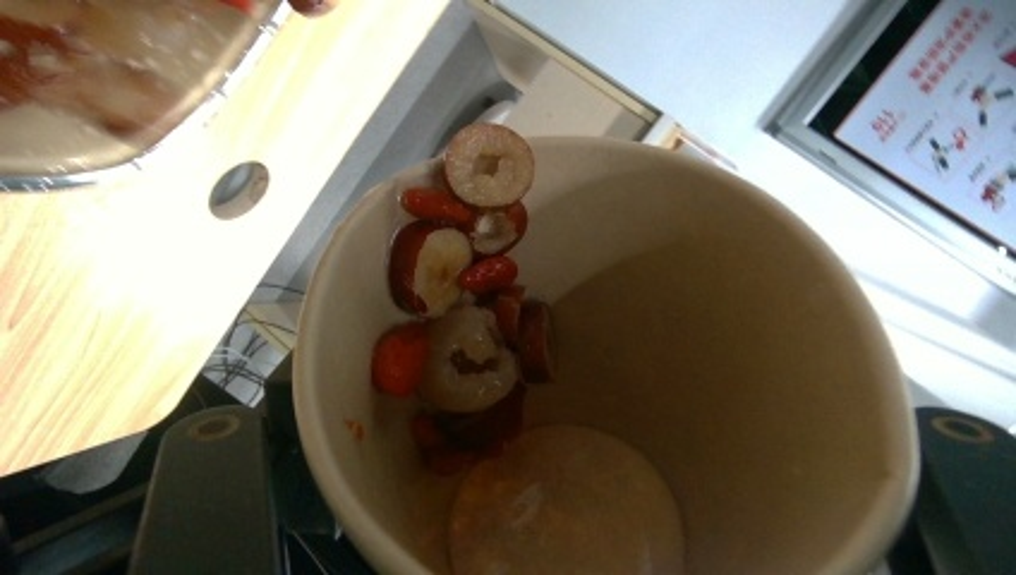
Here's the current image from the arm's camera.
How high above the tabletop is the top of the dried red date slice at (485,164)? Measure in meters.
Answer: 0.211 meters
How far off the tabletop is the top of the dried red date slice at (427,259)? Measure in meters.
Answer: 0.213 meters
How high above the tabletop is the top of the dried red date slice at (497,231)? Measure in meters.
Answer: 0.216 meters
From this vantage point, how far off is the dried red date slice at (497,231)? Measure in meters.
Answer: 0.125 meters
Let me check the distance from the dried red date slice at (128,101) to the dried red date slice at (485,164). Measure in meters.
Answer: 0.093 meters
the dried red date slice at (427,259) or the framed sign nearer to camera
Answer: the dried red date slice
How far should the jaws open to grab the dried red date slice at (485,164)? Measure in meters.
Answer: 0.020 meters
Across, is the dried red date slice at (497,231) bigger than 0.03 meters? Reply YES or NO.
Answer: NO
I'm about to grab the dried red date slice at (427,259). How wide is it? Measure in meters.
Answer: 0.017 meters
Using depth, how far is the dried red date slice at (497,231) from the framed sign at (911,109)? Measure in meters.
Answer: 1.538 meters
